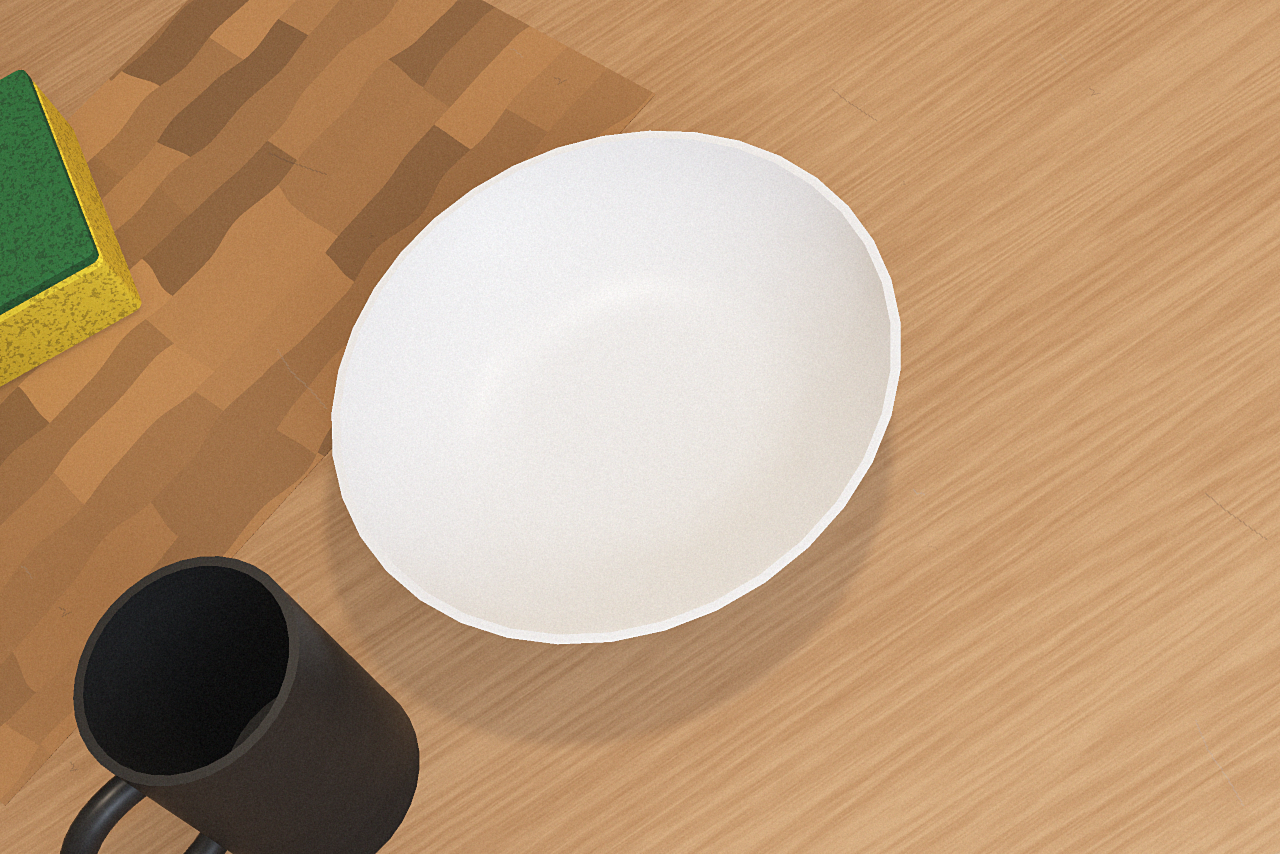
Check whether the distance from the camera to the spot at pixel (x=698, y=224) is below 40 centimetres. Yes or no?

No

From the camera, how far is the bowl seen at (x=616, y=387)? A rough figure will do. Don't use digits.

Sixty-four centimetres

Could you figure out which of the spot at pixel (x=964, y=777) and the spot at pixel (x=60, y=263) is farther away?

The spot at pixel (x=60, y=263)

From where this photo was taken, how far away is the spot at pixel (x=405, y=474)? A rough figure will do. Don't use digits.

Sixty-three centimetres

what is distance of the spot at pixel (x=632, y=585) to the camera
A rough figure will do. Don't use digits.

Sixty centimetres

